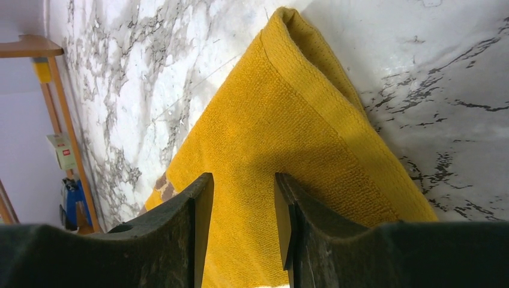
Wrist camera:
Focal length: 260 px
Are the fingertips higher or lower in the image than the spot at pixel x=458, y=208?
The fingertips are higher in the image.
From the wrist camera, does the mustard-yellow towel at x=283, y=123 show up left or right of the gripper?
Right.
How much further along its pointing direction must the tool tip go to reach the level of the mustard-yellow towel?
9 millimetres in the pointing direction.
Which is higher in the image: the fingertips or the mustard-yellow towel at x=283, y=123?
In the image, the mustard-yellow towel at x=283, y=123 appears higher than the fingertips.
